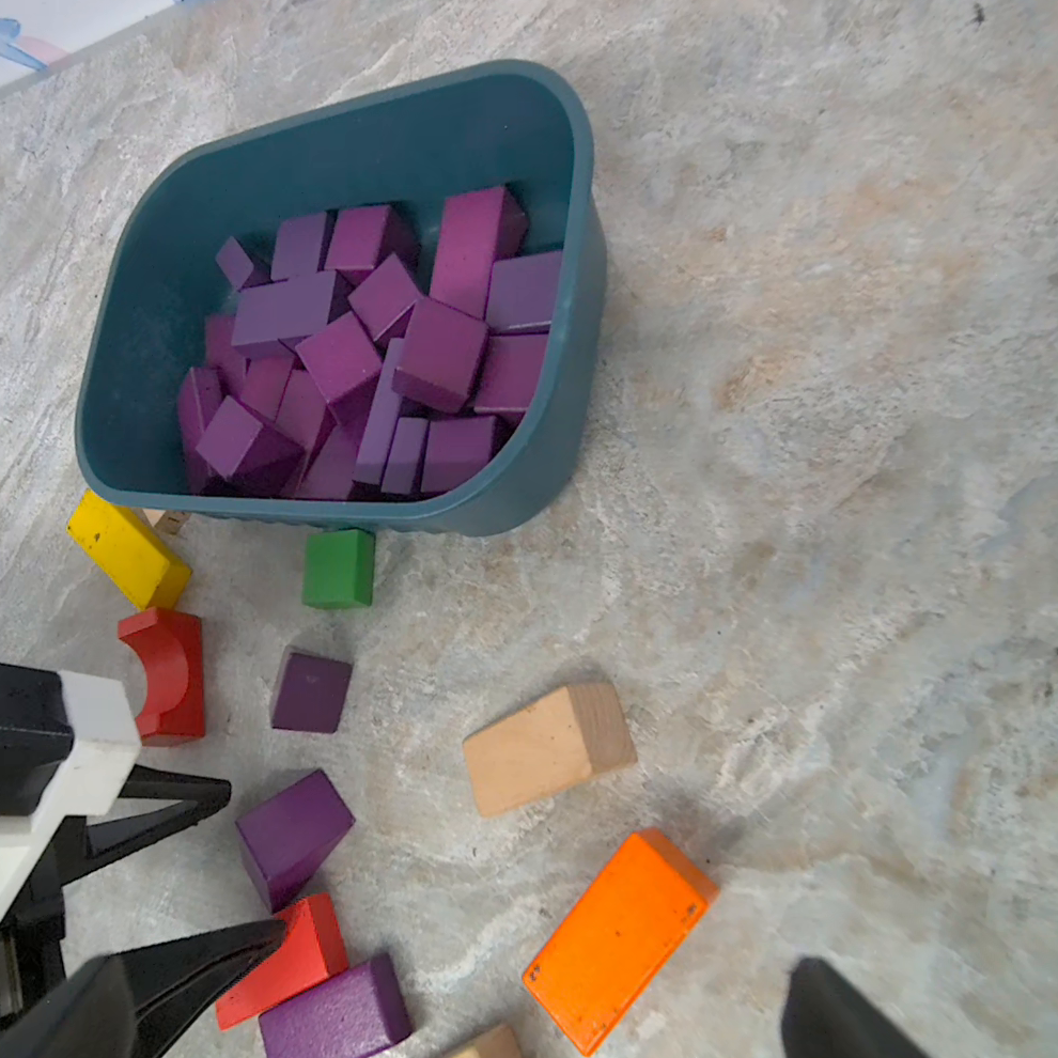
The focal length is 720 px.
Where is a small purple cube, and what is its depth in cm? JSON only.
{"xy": [310, 694], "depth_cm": 32.0}
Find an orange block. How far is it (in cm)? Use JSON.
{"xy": [621, 939], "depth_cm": 23.2}
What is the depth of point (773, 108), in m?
0.290
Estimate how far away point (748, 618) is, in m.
0.259
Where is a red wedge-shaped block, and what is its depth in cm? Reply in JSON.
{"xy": [288, 962], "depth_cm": 30.2}
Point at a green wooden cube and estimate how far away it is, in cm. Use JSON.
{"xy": [341, 571], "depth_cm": 33.1}
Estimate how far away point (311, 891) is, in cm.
32.1
